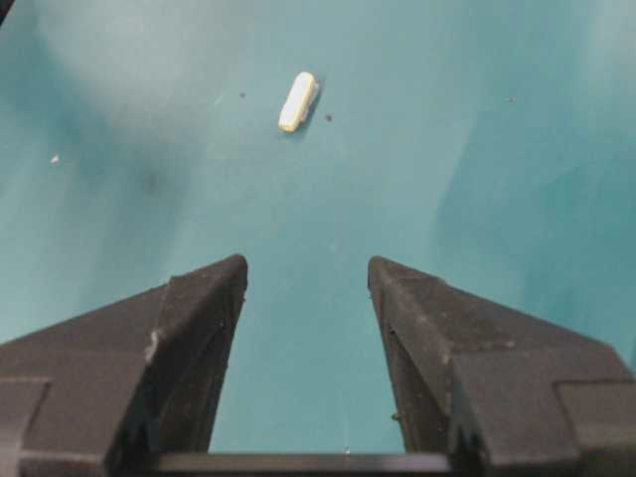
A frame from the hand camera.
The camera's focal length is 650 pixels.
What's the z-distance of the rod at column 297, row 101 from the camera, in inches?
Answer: 10.1 in
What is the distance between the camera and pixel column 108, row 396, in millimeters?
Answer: 82 mm
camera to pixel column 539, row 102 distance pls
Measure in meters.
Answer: 0.259 m
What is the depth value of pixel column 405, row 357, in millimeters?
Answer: 125 mm
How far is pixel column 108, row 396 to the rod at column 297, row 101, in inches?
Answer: 7.6 in
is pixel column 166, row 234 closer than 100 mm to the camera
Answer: no
